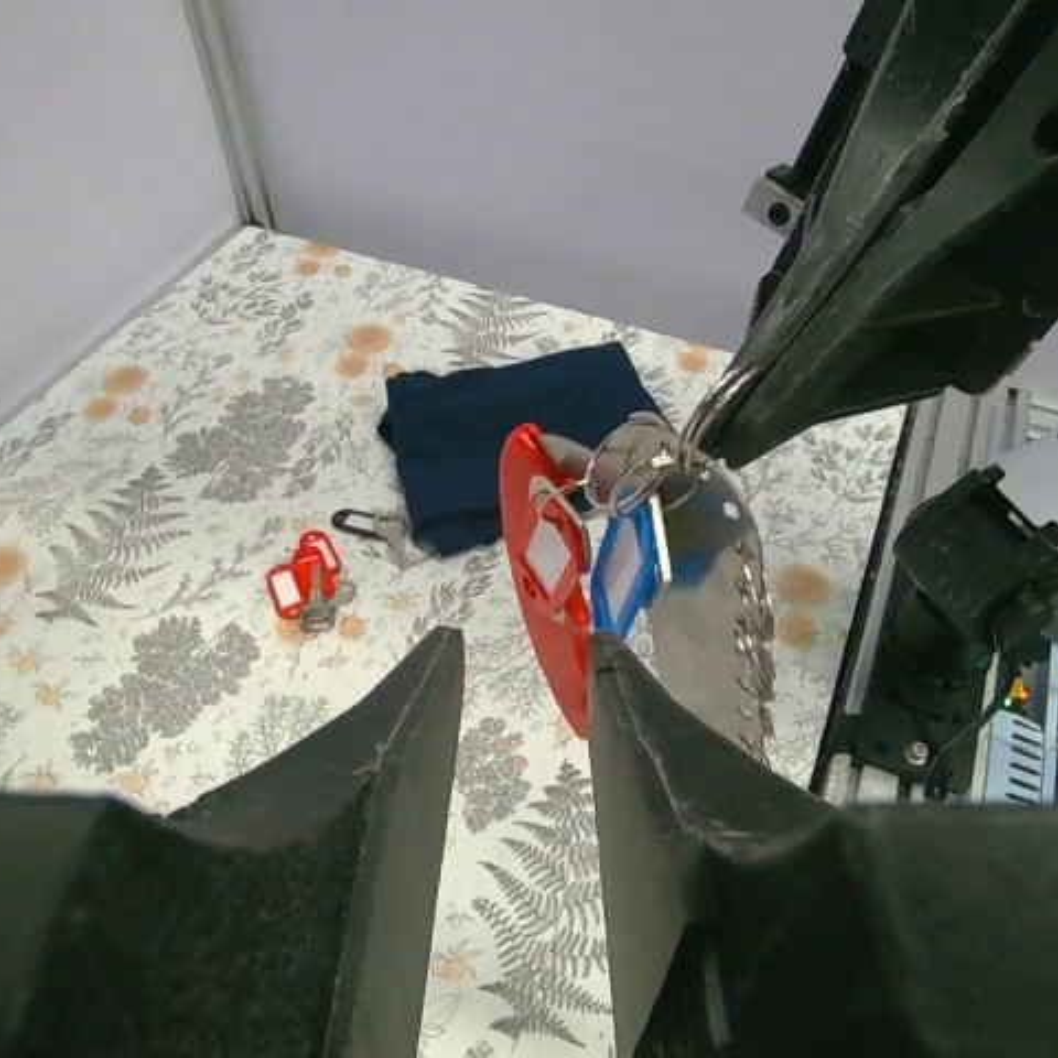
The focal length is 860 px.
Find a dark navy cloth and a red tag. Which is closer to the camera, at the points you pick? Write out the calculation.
Dark navy cloth: at (448, 424), depth: about 68.3 cm
Red tag: at (545, 541), depth: about 20.7 cm
Comparison: 20.7 < 68.3
Closer: red tag
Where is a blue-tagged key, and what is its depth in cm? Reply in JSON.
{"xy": [633, 560], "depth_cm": 17.4}
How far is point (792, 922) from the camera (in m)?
0.043
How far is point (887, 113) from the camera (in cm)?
15.8
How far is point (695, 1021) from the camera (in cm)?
6.3
